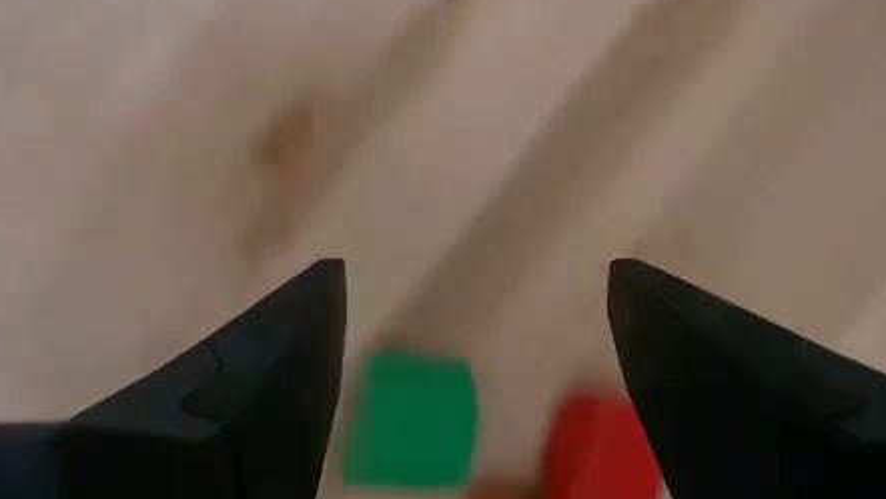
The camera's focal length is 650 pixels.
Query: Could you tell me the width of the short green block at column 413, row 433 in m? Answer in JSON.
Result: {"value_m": 0.03}
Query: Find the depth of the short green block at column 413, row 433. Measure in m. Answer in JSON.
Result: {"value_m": 0.17}
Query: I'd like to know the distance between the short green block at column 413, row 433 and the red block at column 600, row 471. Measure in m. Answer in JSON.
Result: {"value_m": 0.05}
